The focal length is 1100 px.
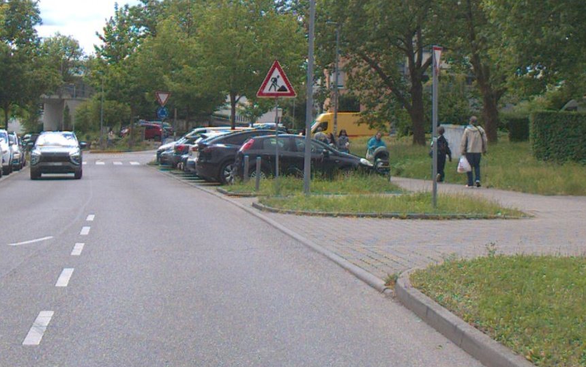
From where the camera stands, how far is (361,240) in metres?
15.5

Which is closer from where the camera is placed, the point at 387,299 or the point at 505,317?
the point at 505,317

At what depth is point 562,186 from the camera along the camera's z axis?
88.3 feet

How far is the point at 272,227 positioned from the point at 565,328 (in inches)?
405

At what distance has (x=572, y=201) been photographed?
2382 centimetres

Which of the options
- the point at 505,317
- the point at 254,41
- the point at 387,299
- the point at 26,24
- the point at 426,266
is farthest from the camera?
the point at 26,24

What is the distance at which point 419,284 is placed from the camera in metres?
10.0

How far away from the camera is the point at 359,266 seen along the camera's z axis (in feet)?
39.7

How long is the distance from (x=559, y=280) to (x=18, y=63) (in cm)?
4928

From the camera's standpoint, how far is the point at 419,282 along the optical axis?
399 inches

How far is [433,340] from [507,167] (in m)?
26.2

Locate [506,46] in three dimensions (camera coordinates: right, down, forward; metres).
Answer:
(7.37, -4.52, 38.50)

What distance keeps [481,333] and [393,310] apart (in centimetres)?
162

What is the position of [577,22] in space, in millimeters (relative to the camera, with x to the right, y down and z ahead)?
(9078, -4913, 35721)

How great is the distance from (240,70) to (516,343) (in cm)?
3548

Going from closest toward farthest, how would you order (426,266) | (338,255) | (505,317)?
(505,317) → (426,266) → (338,255)

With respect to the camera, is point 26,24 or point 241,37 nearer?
point 241,37

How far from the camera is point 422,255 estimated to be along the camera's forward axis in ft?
43.3

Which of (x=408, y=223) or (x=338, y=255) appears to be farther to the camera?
(x=408, y=223)

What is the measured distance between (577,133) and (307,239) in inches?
845

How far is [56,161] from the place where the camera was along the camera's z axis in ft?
127

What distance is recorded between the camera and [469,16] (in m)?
53.6

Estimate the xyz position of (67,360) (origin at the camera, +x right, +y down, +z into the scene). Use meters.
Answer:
(-1.49, 1.11, 7.26)
